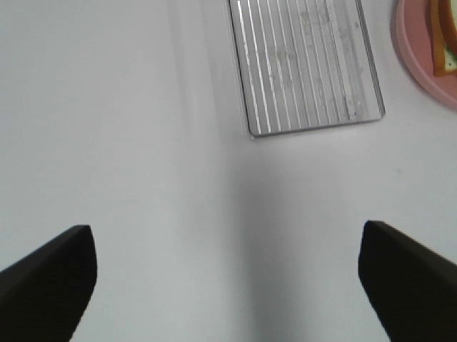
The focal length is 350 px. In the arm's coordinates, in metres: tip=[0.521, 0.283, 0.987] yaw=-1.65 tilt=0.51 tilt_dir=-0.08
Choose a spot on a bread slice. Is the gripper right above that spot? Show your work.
Bread slice: at (445, 58)
Going straight down, the gripper lands at: (220, 219)
Offset right in the picture ~ 0.236 m
Offset up in the picture ~ 0.174 m
Picture right, in the arm's axes = (cos(yaw), sin(yaw)) = (cos(-1.65), sin(-1.65)) = (-0.079, -0.997)
Picture up, in the arm's axes = (-sin(yaw), cos(yaw)) = (0.997, -0.079)
Move = offset right * picture right + offset up * picture up = 0.236 * (-0.079, -0.997) + 0.174 * (0.997, -0.079) = (0.155, -0.249) m
Goal = tip + move = (0.521, 0.283) + (0.155, -0.249) = (0.676, 0.034) m
Length of the move = sqrt(0.155**2 + (-0.249)**2) = 0.293 m
Lined up (within 0.02 m)? 0.293 >= 0.02, so no
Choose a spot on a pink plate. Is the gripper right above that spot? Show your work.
Pink plate: at (413, 21)
Going straight down, the gripper lands at: (220, 219)
Offset right in the picture ~ 0.216 m
Offset up in the picture ~ 0.227 m
Picture right, in the arm's axes = (cos(yaw), sin(yaw)) = (cos(-1.65), sin(-1.65)) = (-0.079, -0.997)
Picture up, in the arm's axes = (-sin(yaw), cos(yaw)) = (0.997, -0.079)
Move = offset right * picture right + offset up * picture up = 0.216 * (-0.079, -0.997) + 0.227 * (0.997, -0.079) = (0.209, -0.233) m
Goal = tip + move = (0.521, 0.283) + (0.209, -0.233) = (0.730, 0.050) m
Length of the move = sqrt(0.209**2 + (-0.233)**2) = 0.313 m
Lined up (within 0.02 m)? 0.313 >= 0.02, so no
